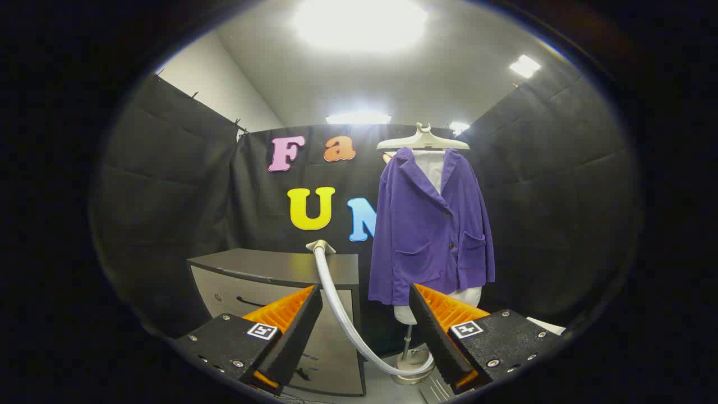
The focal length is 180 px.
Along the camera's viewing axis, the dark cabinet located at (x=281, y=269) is 17.2 inches out.
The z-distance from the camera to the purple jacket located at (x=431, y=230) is 22.0 inches.
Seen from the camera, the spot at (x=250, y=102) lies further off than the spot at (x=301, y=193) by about 20.4 inches.
